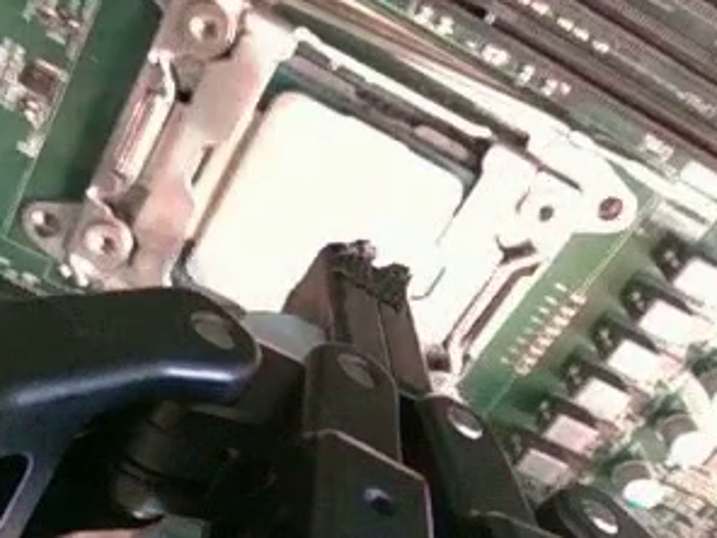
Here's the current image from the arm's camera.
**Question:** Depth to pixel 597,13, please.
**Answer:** Approx. 170mm

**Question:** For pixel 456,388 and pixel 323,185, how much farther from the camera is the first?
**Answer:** Approx. 30mm

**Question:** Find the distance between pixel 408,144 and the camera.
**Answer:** Approx. 177mm

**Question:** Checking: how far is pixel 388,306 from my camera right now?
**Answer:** Approx. 159mm

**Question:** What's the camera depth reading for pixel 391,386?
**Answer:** Approx. 123mm

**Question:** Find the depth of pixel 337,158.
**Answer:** Approx. 175mm

